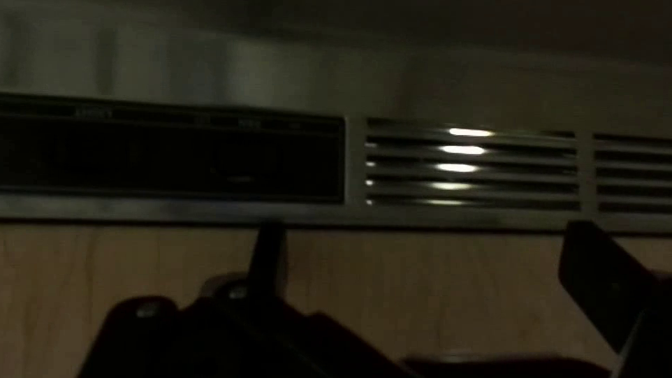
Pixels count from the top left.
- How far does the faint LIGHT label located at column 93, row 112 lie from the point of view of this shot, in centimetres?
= 15
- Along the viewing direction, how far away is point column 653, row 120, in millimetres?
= 198
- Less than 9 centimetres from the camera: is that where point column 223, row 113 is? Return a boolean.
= False
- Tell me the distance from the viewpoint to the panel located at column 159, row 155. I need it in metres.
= 0.16
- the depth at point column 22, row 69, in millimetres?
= 151
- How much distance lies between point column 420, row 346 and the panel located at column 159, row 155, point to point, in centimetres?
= 11
